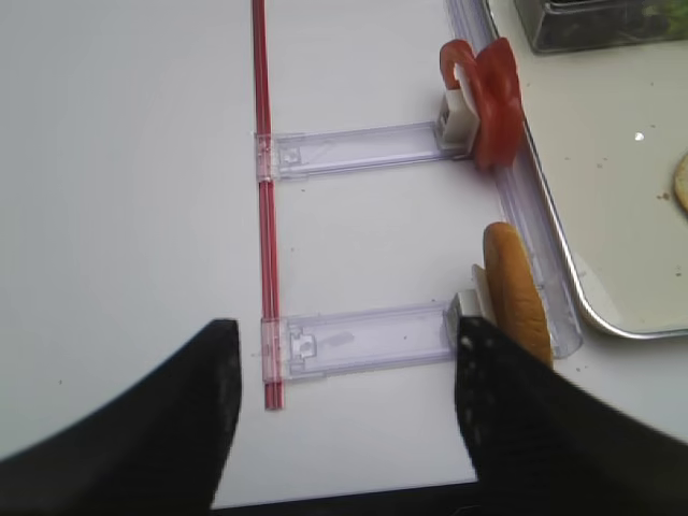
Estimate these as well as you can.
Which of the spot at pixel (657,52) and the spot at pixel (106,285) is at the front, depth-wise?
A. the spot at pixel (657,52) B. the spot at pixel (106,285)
B

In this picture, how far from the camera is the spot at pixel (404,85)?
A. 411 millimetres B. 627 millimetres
A

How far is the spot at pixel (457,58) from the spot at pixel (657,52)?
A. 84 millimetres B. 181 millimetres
B

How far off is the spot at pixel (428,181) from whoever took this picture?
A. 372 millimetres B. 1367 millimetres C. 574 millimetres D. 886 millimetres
A

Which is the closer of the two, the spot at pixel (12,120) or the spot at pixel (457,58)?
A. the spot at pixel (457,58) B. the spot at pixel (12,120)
A

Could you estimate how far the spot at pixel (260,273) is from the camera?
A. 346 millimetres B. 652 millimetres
A

